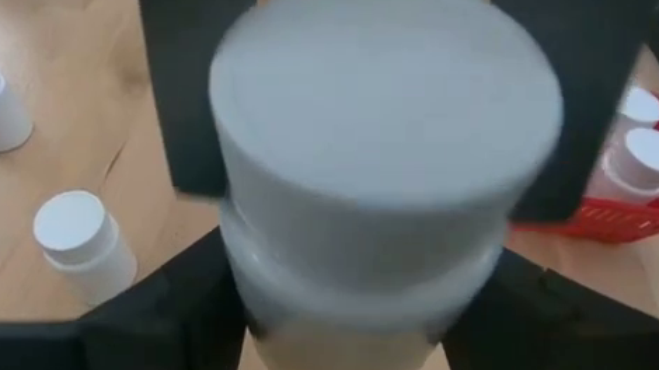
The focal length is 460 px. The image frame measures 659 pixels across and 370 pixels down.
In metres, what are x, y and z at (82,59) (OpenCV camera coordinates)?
(-0.228, -0.115, 0.395)

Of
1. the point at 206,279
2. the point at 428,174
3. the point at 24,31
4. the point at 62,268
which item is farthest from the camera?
the point at 24,31

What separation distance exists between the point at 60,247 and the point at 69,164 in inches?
5.31

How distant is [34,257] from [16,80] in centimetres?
18.3

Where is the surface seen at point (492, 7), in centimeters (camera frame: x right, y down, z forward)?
(2.2, -2.4, 6.3)

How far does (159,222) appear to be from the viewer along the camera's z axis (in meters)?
0.310

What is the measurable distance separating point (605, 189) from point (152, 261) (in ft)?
0.987

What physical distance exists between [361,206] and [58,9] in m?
0.509

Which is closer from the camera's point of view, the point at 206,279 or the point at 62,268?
the point at 206,279

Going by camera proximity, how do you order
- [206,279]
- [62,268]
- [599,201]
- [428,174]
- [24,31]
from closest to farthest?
1. [428,174]
2. [206,279]
3. [62,268]
4. [599,201]
5. [24,31]

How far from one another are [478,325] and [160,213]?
27.5 cm

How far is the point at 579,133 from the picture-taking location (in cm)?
6.3

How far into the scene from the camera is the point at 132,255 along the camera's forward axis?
0.279 metres

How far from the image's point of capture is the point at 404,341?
69 mm

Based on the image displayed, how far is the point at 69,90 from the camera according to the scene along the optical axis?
0.371 m

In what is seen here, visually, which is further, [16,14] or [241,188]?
[16,14]

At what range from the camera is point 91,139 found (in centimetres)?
34.4

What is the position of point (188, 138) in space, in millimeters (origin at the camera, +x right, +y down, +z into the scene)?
(-19, -6, 61)

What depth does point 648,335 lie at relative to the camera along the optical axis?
1.95 inches

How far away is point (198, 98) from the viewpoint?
6.0 cm

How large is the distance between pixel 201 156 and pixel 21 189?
32.3 cm

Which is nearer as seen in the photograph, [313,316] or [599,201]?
[313,316]

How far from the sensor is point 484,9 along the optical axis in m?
0.062
